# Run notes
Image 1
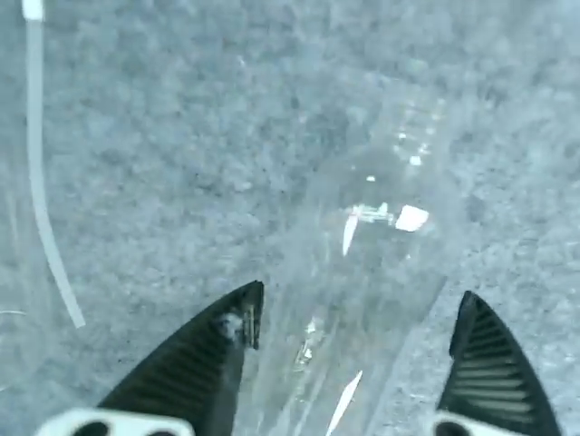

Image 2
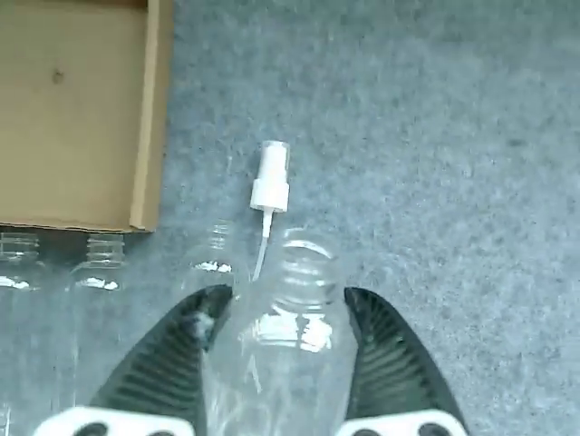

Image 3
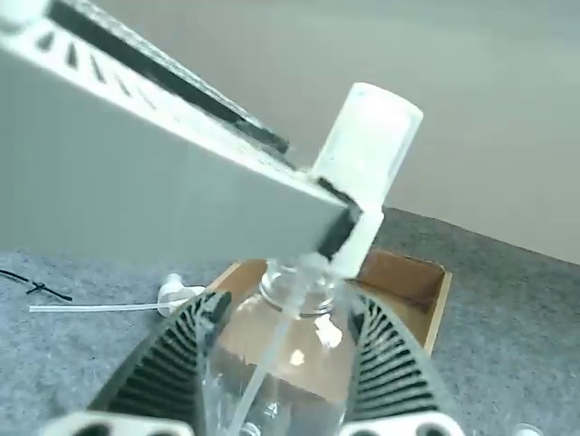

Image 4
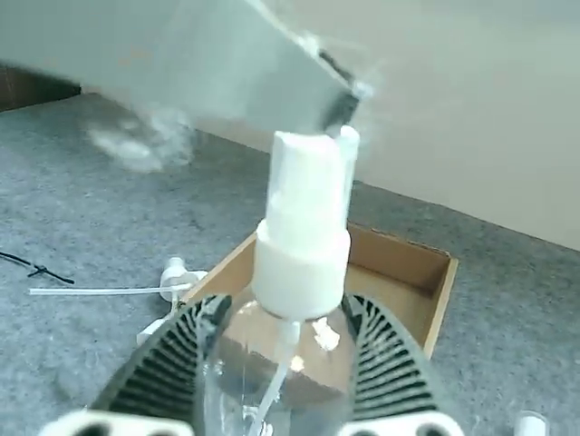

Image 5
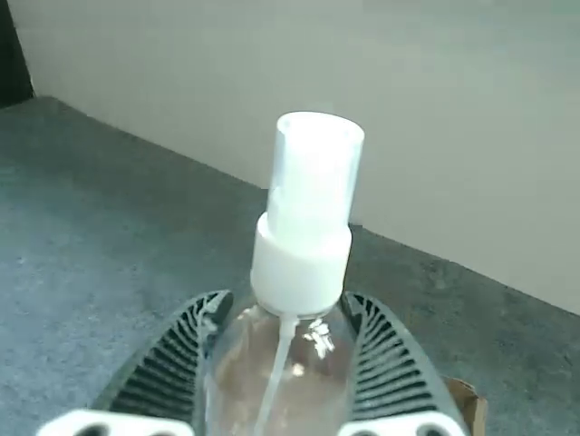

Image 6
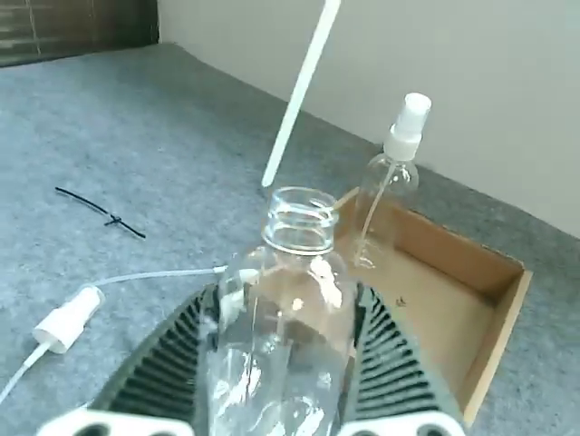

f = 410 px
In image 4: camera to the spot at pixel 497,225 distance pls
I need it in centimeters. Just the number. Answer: 45.6
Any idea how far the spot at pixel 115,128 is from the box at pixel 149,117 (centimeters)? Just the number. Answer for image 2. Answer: 5.3
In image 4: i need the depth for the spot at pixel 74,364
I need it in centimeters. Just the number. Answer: 26.4
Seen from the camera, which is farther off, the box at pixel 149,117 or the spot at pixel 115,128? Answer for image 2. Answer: spot at pixel 115,128
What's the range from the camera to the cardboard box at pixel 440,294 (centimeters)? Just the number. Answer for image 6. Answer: 33.3
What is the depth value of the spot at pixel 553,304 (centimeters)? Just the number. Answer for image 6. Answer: 34.5
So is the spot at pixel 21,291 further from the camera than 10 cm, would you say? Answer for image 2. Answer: yes
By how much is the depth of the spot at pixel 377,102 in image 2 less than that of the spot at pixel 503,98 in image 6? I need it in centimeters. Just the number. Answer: 14.1
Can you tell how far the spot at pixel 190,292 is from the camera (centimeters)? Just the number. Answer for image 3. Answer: 30.3
